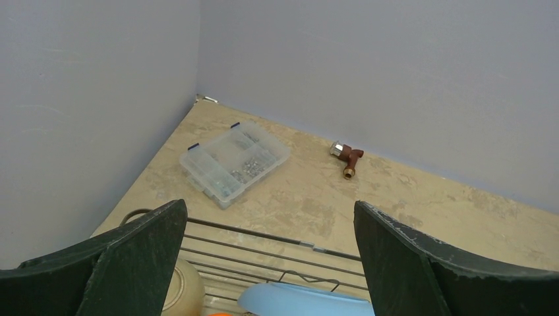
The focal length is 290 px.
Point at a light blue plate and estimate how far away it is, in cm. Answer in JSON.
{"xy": [268, 299], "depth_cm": 29.9}
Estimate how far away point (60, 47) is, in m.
0.322
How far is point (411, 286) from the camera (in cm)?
8.2
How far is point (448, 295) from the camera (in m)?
0.064
